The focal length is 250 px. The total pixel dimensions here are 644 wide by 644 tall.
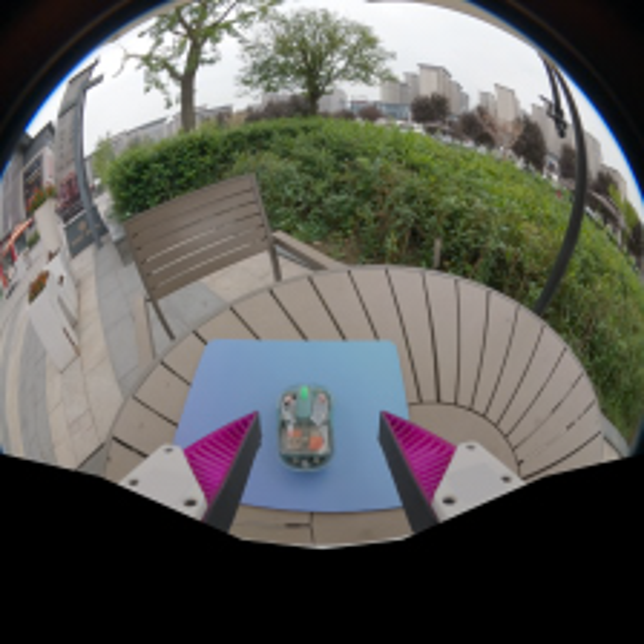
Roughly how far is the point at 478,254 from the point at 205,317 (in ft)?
4.807

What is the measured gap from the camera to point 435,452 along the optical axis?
0.099 meters

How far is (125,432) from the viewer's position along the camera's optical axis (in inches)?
8.79

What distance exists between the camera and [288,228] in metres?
2.087

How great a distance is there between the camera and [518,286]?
1.119m

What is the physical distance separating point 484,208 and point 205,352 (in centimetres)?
154.2

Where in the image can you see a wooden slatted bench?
(196, 225)

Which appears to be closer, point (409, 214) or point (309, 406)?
point (309, 406)

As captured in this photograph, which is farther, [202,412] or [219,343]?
[219,343]

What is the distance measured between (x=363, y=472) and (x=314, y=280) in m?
0.323

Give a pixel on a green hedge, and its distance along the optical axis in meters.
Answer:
(432, 188), 1.452 meters

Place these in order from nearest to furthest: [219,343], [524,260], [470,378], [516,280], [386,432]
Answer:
[386,432] → [470,378] → [219,343] → [524,260] → [516,280]

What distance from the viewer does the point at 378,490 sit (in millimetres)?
198

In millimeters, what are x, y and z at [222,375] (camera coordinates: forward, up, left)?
(297, -68, 126)

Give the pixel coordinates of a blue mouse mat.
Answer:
(274, 389)

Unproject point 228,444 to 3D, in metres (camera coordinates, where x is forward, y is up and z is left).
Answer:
(0.113, -0.064, 0.049)

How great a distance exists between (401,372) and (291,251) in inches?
24.44

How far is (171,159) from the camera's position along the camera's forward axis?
2058 mm

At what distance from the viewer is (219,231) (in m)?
0.741

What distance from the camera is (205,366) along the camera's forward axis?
1.003 ft
